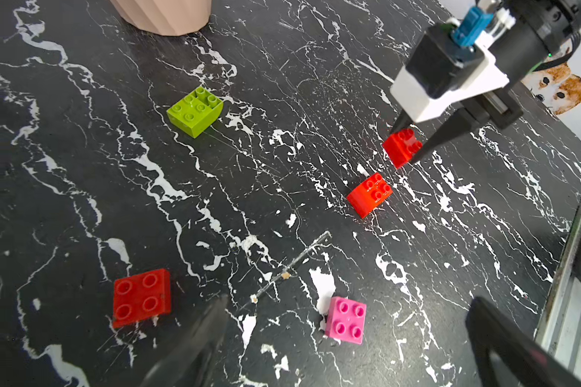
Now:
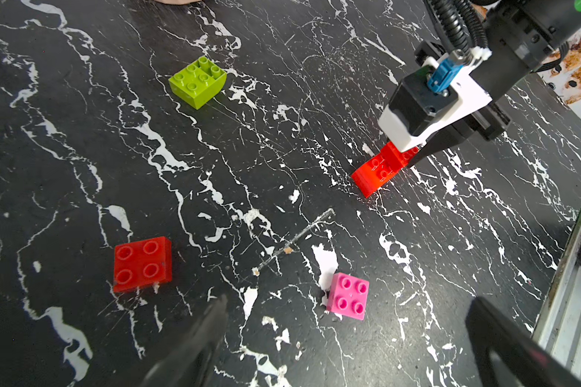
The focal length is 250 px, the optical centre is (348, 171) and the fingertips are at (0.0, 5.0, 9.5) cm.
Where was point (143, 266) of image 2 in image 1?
[142, 300]
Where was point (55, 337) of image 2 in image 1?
[55, 375]
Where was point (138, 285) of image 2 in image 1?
[137, 319]
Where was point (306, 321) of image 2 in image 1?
[305, 347]
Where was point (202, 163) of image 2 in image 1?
[200, 192]
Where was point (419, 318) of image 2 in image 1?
[417, 339]
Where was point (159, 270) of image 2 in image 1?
[158, 303]
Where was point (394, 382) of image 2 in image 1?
out of view
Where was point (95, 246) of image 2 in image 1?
[95, 280]
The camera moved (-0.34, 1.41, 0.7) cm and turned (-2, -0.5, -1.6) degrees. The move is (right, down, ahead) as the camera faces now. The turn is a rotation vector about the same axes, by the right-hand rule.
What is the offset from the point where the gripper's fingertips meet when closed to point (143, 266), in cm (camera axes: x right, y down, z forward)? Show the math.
Match in image 1: (142, 300)
Lens distortion: small, but non-square pixels can throw off triangulation
Estimated depth ~ 19.0 cm
Right of the camera ~ -15.6 cm
Down from the camera ~ 6.8 cm
From the fingertips = (right, down, depth) - fingertips = (-15.6, 6.8, 19.0) - (0.0, 5.0, 9.5) = (-15.6, 1.8, 9.5) cm
Between the fingers? no
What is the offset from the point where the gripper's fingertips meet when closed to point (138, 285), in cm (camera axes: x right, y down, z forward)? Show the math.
Match in image 1: (137, 319)
Lens distortion: small, but non-square pixels can throw off triangulation
Estimated depth ~ 18.4 cm
Right of the camera ~ -15.5 cm
Down from the camera ~ 7.9 cm
From the fingertips = (right, down, depth) - fingertips = (-15.5, 7.9, 18.4) - (0.0, 5.0, 9.5) = (-15.5, 2.9, 8.9) cm
Between the fingers? no
